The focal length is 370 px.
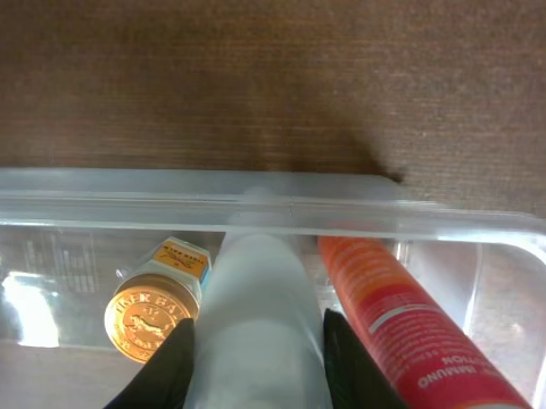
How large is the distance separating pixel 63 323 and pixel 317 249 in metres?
0.16

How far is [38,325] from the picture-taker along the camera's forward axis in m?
0.22

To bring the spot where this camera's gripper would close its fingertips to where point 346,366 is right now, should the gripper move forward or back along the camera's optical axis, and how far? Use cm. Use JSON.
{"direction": "back", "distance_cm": 2.4}

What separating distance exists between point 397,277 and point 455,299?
102mm

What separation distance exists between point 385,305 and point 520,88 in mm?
132

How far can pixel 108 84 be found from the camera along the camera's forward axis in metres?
0.18

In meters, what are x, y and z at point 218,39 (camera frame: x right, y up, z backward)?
(-0.026, 0.079, -0.173)

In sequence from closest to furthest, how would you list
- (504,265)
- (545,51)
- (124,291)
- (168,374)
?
(168,374)
(124,291)
(545,51)
(504,265)

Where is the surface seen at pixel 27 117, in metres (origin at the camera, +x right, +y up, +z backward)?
(-0.129, 0.046, -0.182)

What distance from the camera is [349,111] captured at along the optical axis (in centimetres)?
18.2

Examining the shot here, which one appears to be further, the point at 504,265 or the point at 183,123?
the point at 504,265

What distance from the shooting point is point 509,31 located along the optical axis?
172 mm

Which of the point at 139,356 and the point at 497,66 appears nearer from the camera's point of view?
the point at 139,356

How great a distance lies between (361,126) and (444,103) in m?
0.04

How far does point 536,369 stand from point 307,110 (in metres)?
0.20

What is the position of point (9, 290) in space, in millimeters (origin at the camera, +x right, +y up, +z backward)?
(-160, -52, -210)

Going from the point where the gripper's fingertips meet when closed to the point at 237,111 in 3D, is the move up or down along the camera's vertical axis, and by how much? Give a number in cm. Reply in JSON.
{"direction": "up", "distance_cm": 8.0}

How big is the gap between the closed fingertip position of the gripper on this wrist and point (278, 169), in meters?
0.11

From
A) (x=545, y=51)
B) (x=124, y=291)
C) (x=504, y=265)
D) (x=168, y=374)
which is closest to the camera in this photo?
(x=168, y=374)

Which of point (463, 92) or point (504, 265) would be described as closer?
point (463, 92)

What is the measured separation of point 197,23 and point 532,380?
269mm

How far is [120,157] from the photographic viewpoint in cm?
18.8

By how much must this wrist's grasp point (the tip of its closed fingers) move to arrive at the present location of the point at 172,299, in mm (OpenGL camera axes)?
(-33, -4, -54)

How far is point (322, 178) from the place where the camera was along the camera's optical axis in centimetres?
18.9

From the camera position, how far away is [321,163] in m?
0.19

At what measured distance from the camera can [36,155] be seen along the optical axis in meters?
0.19

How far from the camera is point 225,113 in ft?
0.60
